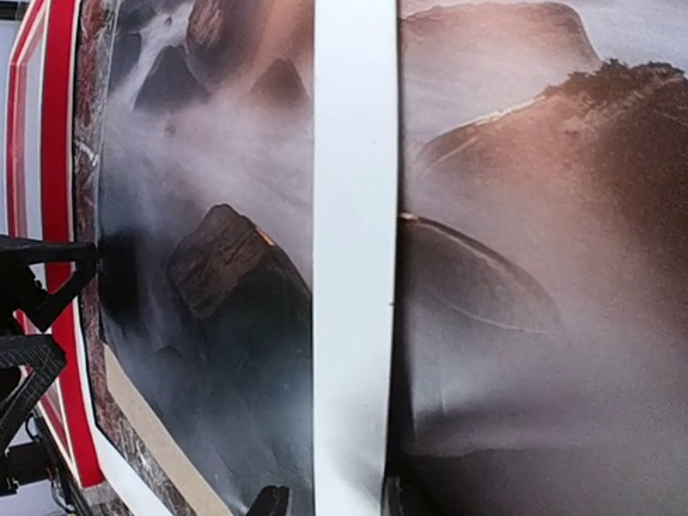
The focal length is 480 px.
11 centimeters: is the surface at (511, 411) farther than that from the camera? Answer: Nope
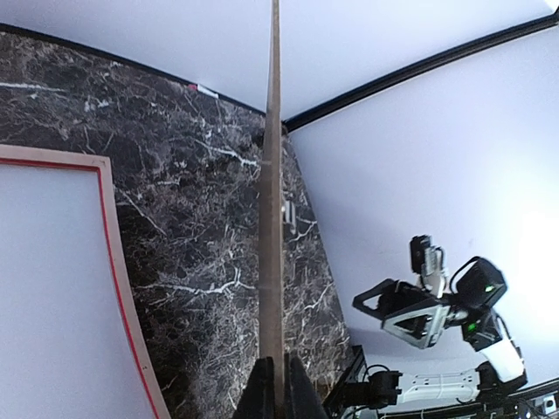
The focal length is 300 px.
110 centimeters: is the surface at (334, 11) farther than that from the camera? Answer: Nope
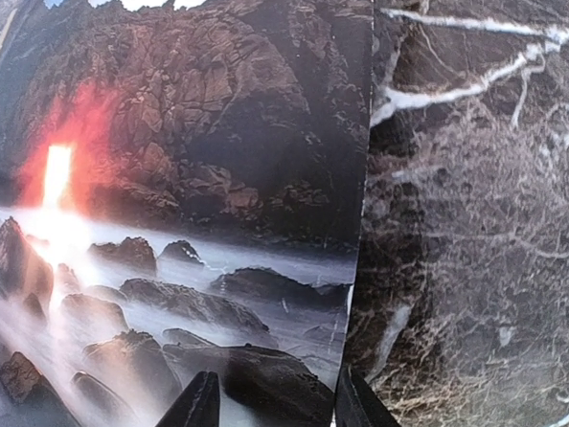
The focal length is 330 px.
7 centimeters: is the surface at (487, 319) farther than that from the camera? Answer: Yep
